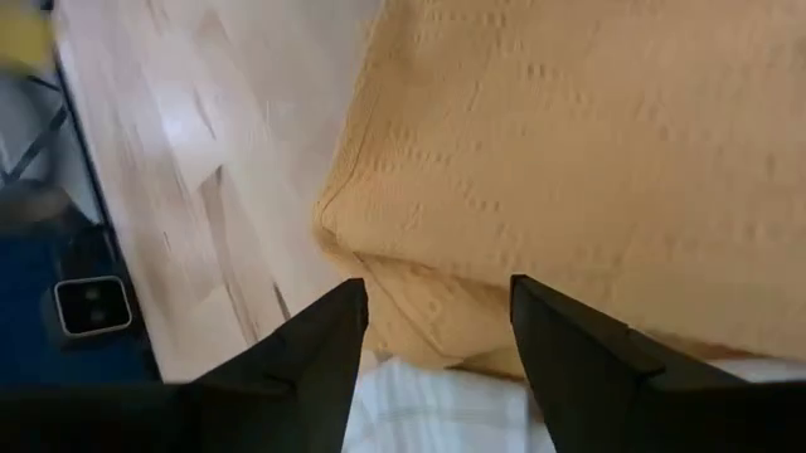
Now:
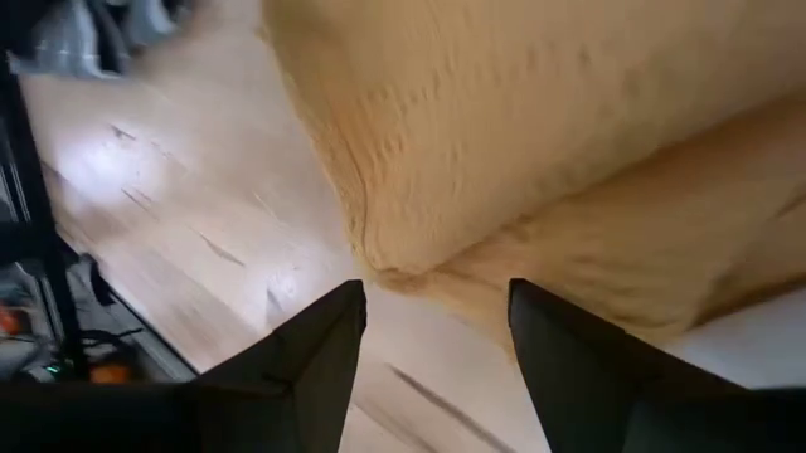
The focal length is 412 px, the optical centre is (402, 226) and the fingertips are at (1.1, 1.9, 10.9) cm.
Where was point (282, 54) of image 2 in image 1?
[370, 54]
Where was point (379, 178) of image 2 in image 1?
[365, 176]
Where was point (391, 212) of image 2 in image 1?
[358, 205]
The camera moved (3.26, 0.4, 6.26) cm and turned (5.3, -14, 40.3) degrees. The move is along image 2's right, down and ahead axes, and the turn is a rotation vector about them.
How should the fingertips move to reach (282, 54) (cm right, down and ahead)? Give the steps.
Same point in image 1: (370, 54)
Lens distortion: small
Corrected for the turn = (370, 54) rotated by (-5.3, 14, -40.3) degrees = (376, 122)
Shift in x = 376 - 282 = 94 px
Pixels from centre = 376 - 402 = -26 px
Depth = (focal length * move right - pixels from centre * move ahead) / shift = (412 * 3.26 - (-26) * 6.26) / 94 = (1343.12 - (-162.76)) / 94 = 1505.88 / 94 = 16.0 cm
Right of the camera = (x - centre x) * depth / focal length = (282 - 402) * 16.0 / 412 = -4.7 cm
Down from the camera = (y - centre y) * depth / focal length = (54 - 226) * 16.0 / 412 = -6.7 cm
Offset = (right, down, depth) - fingertips = (-4.7, -6.7, 16.0) - (1.1, 1.9, 10.9) = (-5.8, -8.6, 5.1) cm
Is that point where the fingertips would close? no
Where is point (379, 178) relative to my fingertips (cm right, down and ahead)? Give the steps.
Same point in image 1: (365, 176)
Lens distortion: small
Corrected for the turn = (365, 176) rotated by (-5.3, 14, -40.3) degrees = (447, 213)
Shift in x = 447 - 379 = 68 px
Pixels from centre = 447 - 402 = 45 px
Depth = (focal length * move right - pixels from centre * move ahead) / shift = (412 * 3.26 - 45 * 6.26) / 68 = (1343.12 - 281.7) / 68 = 1061.42 / 68 = 15.6 cm
Right of the camera = (x - centre x) * depth / focal length = (379 - 402) * 15.6 / 412 = -0.9 cm
Down from the camera = (y - centre y) * depth / focal length = (178 - 226) * 15.6 / 412 = -1.8 cm
Offset = (right, down, depth) - fingertips = (-0.9, -1.8, 15.6) - (1.1, 1.9, 10.9) = (-2.0, -3.7, 4.7) cm
Is that point where the fingertips would close? no
